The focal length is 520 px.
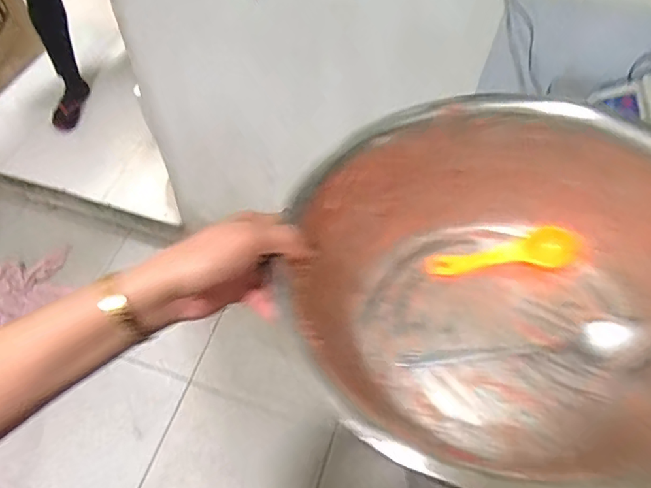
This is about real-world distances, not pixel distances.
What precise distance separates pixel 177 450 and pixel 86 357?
107.0cm

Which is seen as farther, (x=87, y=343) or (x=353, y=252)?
(x=353, y=252)

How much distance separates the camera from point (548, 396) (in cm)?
38.3

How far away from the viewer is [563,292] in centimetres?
44.3

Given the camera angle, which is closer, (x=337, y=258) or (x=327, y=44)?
(x=337, y=258)

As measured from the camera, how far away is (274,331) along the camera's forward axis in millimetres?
1401

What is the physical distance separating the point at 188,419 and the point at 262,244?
43.72 inches

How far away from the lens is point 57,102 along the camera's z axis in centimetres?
176.9

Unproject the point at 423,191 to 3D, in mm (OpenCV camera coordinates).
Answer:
(85, -46, 456)

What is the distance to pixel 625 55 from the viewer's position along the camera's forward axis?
0.76 m

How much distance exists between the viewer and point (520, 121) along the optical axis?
1.373 feet

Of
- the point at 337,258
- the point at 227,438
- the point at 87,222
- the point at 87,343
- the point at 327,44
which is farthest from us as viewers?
the point at 87,222

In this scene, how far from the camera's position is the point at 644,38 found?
2.451 feet

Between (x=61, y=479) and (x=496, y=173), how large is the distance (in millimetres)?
1235

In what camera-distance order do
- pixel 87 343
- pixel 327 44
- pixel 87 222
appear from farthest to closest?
1. pixel 87 222
2. pixel 327 44
3. pixel 87 343

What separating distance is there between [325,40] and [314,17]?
6.8 cm

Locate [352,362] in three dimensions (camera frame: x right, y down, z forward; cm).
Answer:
(2.1, 9.4, 41.2)

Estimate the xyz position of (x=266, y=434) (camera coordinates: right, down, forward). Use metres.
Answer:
(-0.150, 0.481, 1.295)

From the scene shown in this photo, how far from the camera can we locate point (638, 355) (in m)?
0.38

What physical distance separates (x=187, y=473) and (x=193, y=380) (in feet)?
0.73

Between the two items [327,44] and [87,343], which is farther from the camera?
[327,44]

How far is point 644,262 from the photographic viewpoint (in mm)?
401

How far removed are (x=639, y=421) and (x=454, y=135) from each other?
23.9cm
